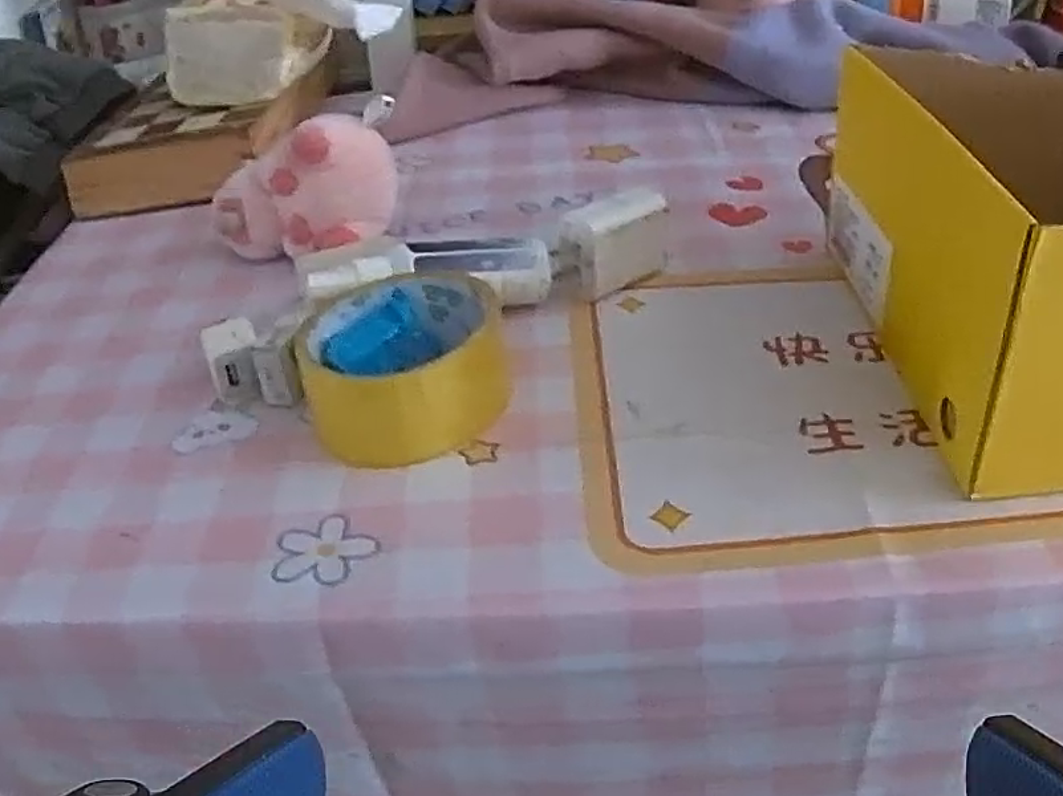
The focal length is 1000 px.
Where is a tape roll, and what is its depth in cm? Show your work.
Pixel: (376, 414)
Edge pixels: (306, 395), (505, 346)
Span in the image = sqrt((505 - 306)^2 + (395 - 346)^2) = 205 px
Physical span: about 8.2 cm
Depth = focal length * physical span / span in the image = 1000 * 8.2 / 205 = 40.0 cm
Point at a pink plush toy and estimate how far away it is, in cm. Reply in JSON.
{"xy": [324, 186], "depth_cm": 48.5}
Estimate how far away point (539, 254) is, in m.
0.454
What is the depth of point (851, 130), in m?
0.456
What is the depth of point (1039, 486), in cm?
36.6
